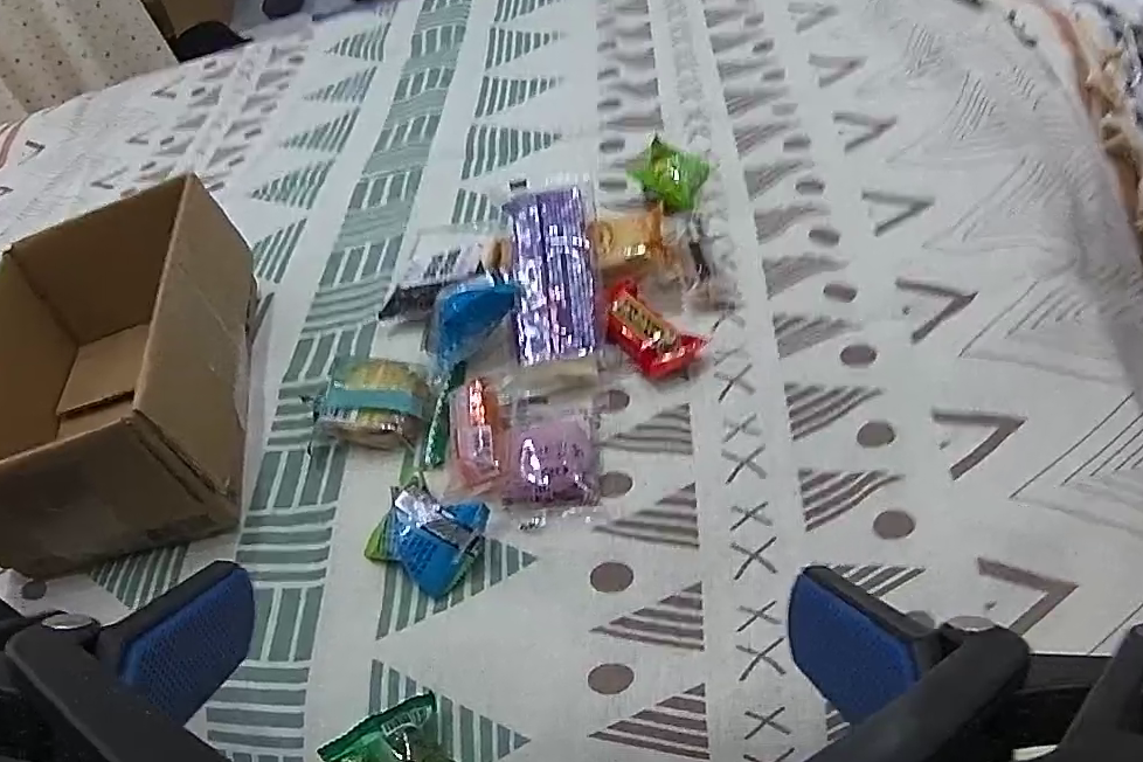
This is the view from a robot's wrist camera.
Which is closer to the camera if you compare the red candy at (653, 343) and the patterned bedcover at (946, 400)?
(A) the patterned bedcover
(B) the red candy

(A)

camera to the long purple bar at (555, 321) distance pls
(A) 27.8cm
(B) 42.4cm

(B)

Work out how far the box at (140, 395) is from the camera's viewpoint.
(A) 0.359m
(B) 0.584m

(A)

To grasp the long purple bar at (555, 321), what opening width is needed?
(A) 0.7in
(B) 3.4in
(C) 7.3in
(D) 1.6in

(D)

